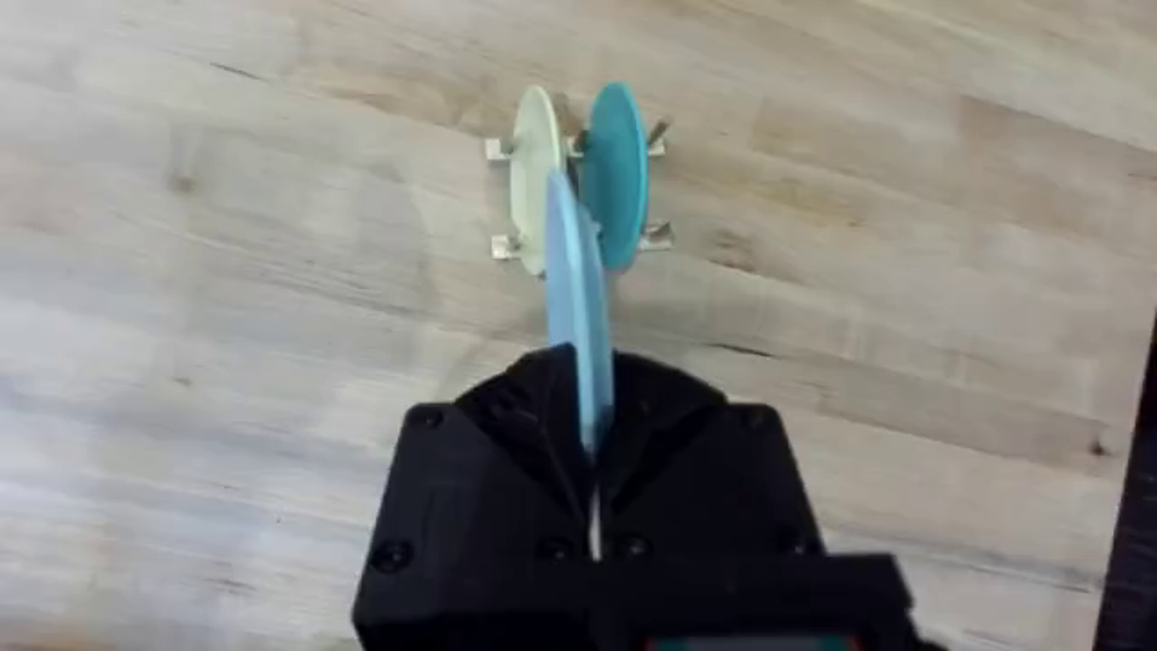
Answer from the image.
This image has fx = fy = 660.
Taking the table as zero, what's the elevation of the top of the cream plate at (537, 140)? about 110mm
